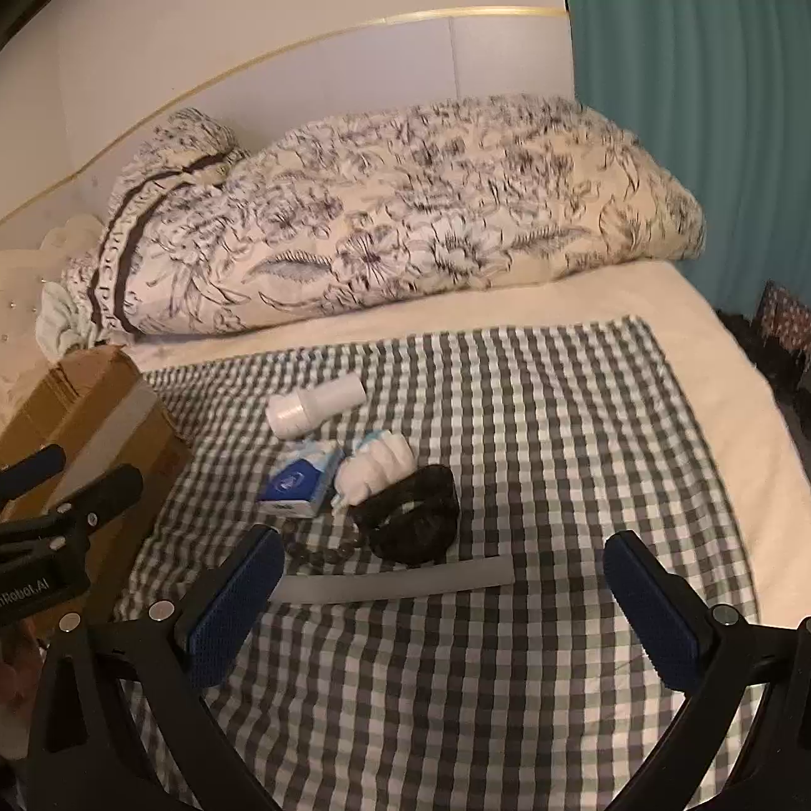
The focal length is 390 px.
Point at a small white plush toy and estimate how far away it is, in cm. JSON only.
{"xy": [377, 468], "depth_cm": 27.7}
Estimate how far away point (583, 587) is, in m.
0.225
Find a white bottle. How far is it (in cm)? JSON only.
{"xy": [315, 404], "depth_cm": 35.5}
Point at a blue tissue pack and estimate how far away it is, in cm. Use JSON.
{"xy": [299, 484], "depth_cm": 28.8}
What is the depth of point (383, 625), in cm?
22.7
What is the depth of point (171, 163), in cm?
55.8
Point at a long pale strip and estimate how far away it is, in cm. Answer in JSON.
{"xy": [396, 584], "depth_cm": 24.8}
